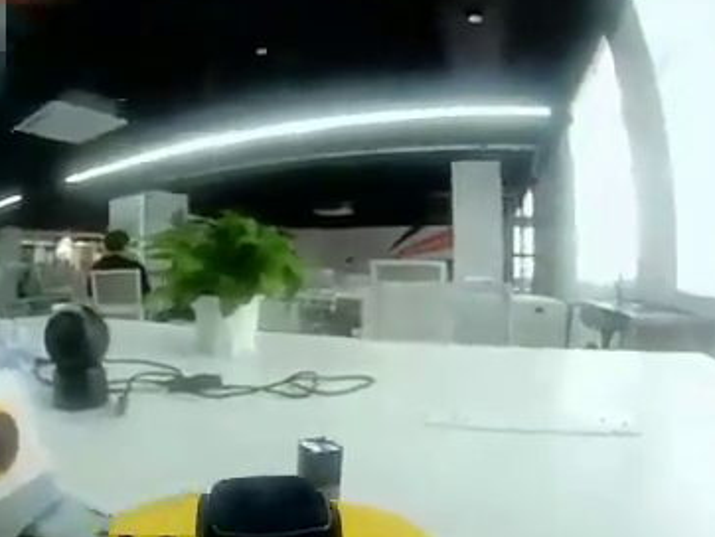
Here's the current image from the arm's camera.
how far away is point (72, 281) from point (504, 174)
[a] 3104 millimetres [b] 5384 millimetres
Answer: b
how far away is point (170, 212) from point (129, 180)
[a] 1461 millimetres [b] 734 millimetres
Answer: b
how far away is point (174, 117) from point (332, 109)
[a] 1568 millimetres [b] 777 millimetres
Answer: a
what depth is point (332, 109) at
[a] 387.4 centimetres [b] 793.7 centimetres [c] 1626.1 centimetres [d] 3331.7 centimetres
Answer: a
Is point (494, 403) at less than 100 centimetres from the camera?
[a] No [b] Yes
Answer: b
